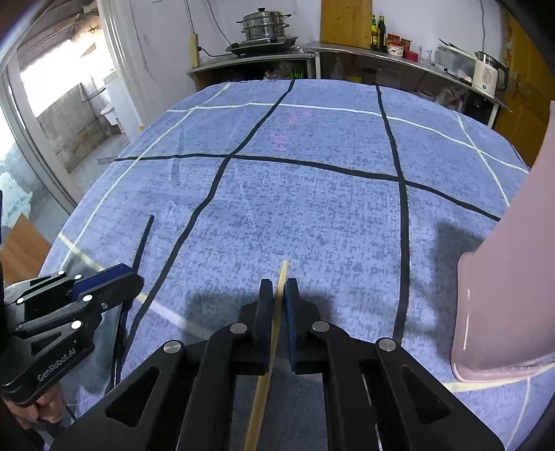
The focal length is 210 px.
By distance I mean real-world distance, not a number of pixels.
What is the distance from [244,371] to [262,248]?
0.09 metres

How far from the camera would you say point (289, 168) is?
18.6 cm

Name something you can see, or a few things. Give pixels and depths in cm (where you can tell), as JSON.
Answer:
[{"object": "pink utensil holder", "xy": [503, 312]}, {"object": "black chopstick", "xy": [144, 239], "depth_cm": 16.2}, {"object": "pale wooden chopstick", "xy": [283, 271], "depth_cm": 13.3}]

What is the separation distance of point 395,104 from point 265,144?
9.60 inches

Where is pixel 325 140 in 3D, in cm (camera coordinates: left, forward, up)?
(-5.3, 20.8, 9.9)

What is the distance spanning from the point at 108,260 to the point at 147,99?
44.46 inches

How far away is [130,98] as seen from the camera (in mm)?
806

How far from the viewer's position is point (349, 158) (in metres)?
0.18

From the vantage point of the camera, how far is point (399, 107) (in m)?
0.26

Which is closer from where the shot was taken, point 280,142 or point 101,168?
point 280,142

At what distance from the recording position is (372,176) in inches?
6.62

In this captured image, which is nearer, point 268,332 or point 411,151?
point 268,332

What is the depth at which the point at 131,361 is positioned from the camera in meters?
0.10

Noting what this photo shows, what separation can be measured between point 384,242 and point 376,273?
25 mm

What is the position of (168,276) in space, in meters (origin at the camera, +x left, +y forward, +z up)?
(0.079, 0.140, -0.031)

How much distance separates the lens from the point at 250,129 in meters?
0.24

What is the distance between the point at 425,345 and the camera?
0.296ft

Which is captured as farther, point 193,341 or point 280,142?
point 280,142
